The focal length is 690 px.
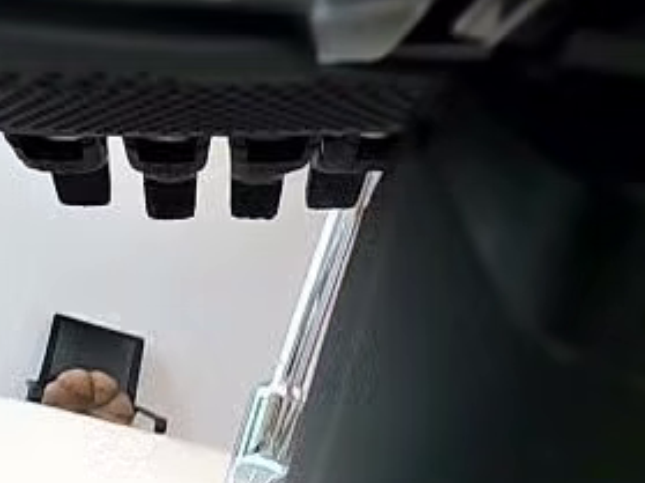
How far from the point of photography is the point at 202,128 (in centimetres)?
7.6

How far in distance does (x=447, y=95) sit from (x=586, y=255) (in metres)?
0.02

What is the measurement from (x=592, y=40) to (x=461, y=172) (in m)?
0.01

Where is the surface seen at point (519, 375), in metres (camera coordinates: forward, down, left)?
(0.054, 0.010, -0.014)

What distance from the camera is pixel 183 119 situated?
0.232 feet

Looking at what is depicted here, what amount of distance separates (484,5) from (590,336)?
0.94 inches

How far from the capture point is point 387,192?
0.07m

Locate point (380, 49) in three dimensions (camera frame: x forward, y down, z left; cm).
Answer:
(5.5, -1.4, -0.4)

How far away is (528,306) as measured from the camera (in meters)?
0.05

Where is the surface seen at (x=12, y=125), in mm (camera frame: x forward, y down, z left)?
(79, -14, 37)

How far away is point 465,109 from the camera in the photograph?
2.27 inches

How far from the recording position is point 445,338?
58 mm

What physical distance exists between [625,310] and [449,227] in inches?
0.54

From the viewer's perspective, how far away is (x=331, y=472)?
67 mm

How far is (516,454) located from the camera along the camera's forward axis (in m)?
0.05

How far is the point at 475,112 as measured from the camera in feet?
0.19

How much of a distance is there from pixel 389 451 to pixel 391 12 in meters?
0.04
